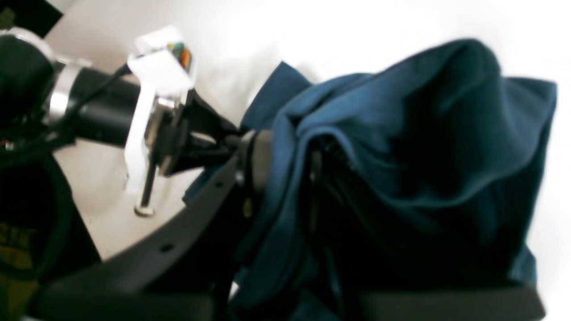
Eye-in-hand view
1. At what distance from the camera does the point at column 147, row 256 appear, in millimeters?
55 mm.
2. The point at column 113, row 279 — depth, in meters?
0.047 m.
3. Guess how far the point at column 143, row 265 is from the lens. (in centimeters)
5.2 cm.
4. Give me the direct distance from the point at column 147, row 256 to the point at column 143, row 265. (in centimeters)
0.3 cm.
